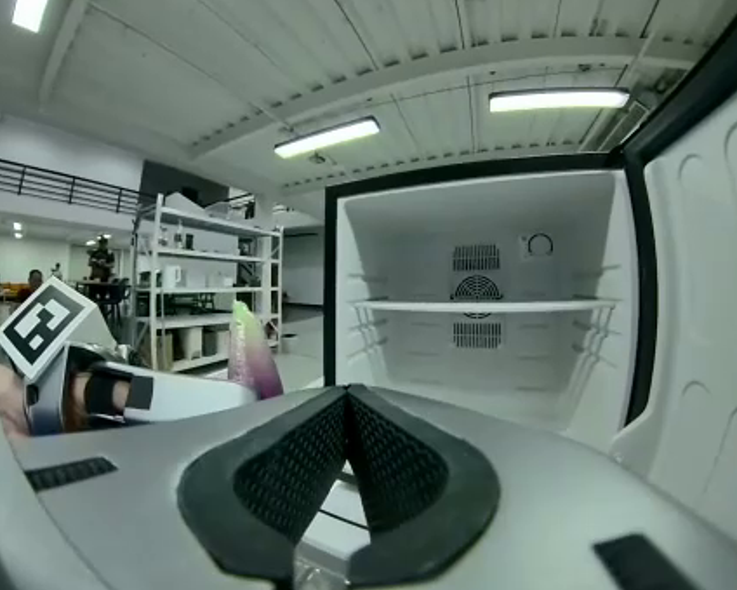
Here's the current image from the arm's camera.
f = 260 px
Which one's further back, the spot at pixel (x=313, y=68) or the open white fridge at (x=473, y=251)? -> The more distant is the spot at pixel (x=313, y=68).
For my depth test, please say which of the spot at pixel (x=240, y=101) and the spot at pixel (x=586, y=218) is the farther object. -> The spot at pixel (x=240, y=101) is deeper.
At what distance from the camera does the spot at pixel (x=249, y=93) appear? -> 1.90 meters, roughly.
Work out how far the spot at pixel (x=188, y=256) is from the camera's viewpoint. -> I'd say 2.66 meters.
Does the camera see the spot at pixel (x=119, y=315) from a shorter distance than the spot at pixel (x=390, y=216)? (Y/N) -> N
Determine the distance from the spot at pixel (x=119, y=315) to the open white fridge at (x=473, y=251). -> About 5.35 meters, straight-line.
